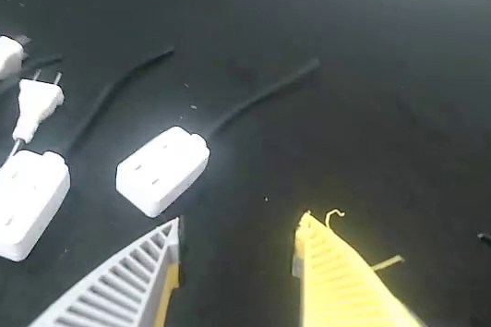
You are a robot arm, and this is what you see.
Seen from the camera, the plug at (x=164, y=167) lies at a depth of 0.222 meters.
The plug at (x=164, y=167) is approximately 0.033 meters in width.
In real life, the plug at (x=164, y=167) is about 0.054 meters long.
